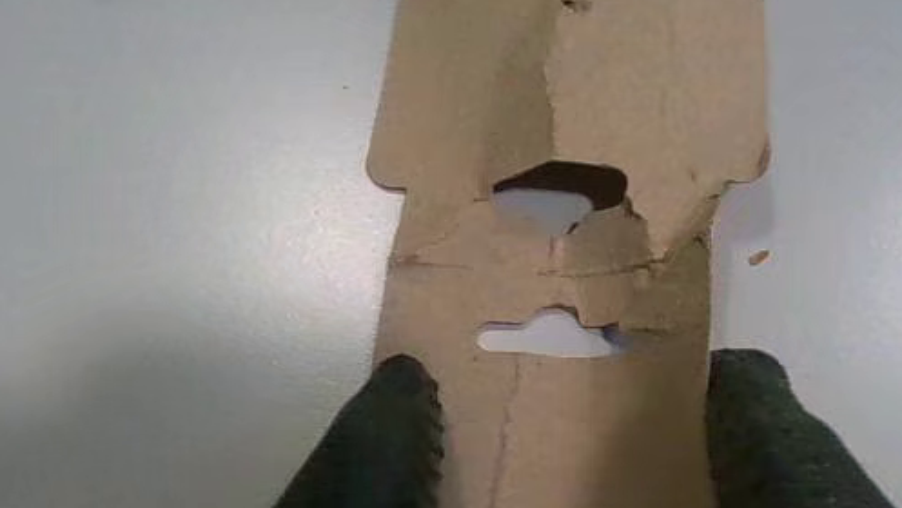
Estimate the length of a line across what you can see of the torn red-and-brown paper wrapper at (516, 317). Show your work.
Real size ~ 4.6 cm
Edges: (383, 312), (706, 325)
Size in pixels = sqrt((706 - 383)**2 + (325 - 312)**2) = 323 px
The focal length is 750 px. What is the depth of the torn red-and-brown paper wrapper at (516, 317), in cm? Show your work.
Depth = focal length * real size / size in pixels = 750 * 4.6 / 323 = 10.7 cm
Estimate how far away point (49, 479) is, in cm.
10.4
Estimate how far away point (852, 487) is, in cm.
6.8
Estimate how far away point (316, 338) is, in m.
0.110
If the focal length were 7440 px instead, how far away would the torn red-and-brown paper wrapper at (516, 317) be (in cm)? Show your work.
Depth = focal length * real size / size in pixels = 7440 * 4.6 / 323 = 106.0 cm
